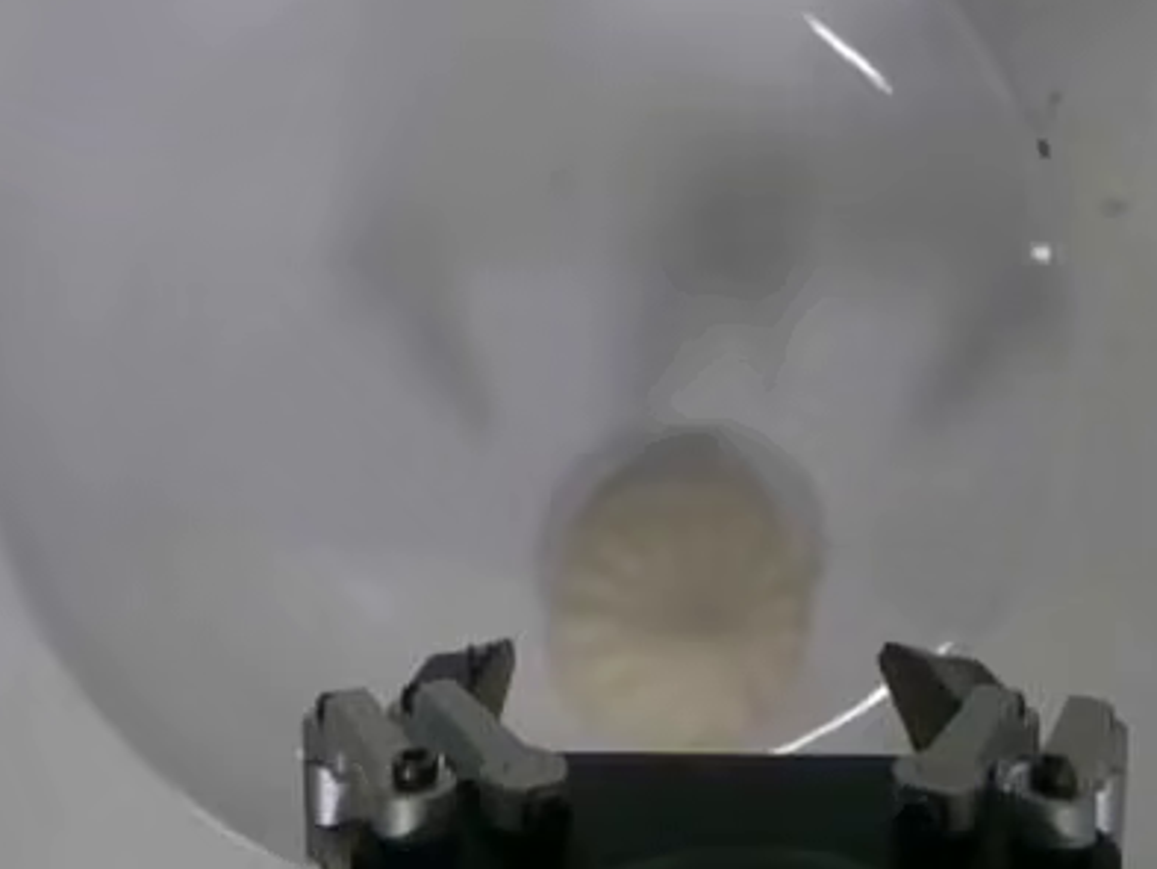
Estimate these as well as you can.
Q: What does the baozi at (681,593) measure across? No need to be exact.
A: About 89 mm.
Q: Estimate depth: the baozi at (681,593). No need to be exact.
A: It's 302 mm away.
